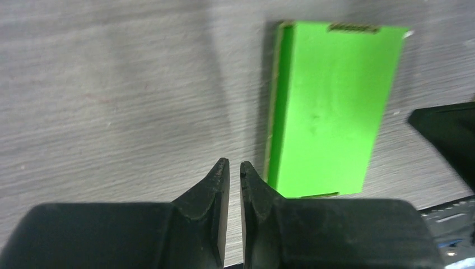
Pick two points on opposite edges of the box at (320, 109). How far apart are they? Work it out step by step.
True size ≈ 8.1 cm
Edges: (270, 105), (382, 115)
Size in pixels = √((382 - 270)² + (115 - 105)²) = 112 px
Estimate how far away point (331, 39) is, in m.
0.144
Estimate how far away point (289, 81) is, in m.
0.150
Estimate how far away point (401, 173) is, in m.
0.240
